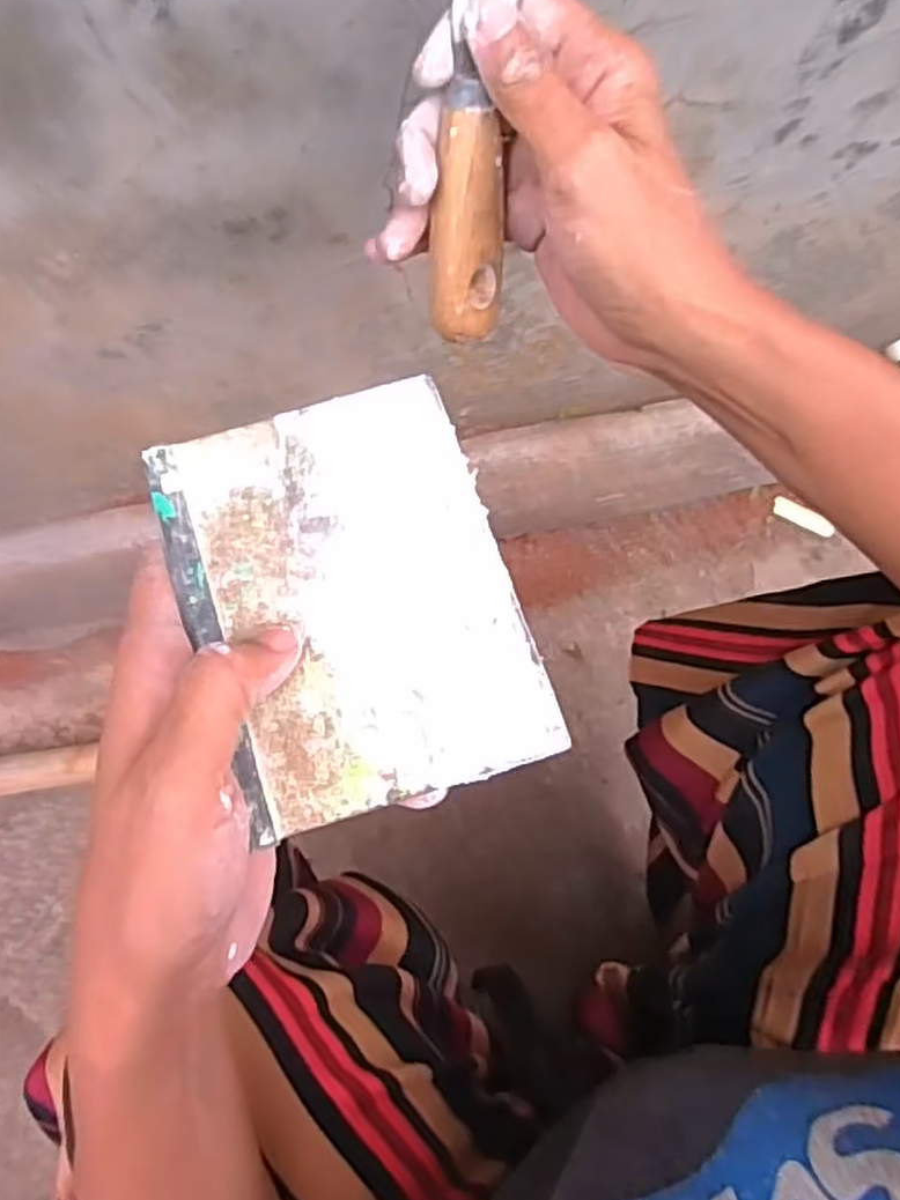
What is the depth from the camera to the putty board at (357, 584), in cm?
23.7
